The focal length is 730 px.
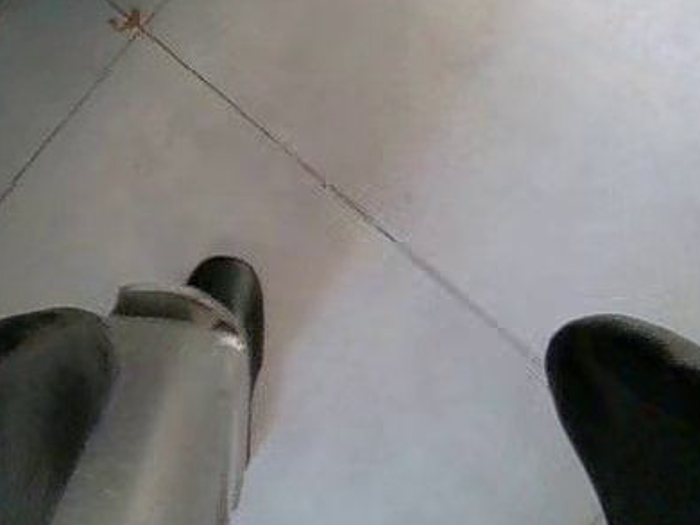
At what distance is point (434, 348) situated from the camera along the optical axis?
24.72 inches

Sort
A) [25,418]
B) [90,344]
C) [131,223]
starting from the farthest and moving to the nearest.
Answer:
1. [131,223]
2. [90,344]
3. [25,418]

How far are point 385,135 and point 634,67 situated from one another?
0.720ft

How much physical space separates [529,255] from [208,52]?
0.325m

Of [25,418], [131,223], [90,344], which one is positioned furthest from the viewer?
[131,223]

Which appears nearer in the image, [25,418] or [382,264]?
[25,418]

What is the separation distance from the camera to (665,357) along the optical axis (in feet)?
0.280

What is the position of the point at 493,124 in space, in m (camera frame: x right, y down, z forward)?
(0.121, -0.117, 0.630)

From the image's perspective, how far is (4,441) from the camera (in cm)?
6.8

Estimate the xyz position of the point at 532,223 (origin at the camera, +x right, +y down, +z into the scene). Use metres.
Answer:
(0.154, -0.033, 0.633)

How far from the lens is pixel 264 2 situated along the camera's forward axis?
61.5 centimetres

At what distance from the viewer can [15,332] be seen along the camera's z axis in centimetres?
8.0

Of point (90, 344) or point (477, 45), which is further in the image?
point (477, 45)

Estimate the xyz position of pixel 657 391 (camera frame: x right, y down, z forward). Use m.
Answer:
(0.033, 0.014, 0.083)

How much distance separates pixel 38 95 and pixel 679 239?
566mm

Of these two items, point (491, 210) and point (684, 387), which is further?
point (491, 210)

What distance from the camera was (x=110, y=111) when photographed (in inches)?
23.83

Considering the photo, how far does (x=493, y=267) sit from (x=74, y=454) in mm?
559

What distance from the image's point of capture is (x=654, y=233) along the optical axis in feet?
2.112

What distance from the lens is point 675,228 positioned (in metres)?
0.645

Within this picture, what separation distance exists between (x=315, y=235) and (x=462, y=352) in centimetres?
16.0

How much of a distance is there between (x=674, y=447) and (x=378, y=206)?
54.6 centimetres

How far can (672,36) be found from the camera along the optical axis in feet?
2.113
